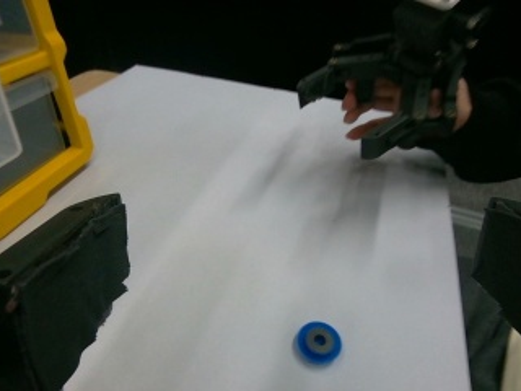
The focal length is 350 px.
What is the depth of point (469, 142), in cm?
35.4
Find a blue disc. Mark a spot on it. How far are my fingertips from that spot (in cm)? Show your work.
Where the fingertips would meet: pixel (296, 219), depth ≈ 11.4 cm
Blue disc: pixel (318, 341), depth ≈ 23.3 cm
Ahead = object depth - fingertip depth = 23.3 - 11.4 = 11.9 cm
Right of the fingertips ≈ 2.4 cm
Down from the fingertips ≈ 8.8 cm
Straight-line distance = √(ahead² + right² + down²) = √(11.9² + 2.4² + 8.8²) = 15.0 cm
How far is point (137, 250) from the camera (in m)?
0.291
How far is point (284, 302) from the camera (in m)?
0.261
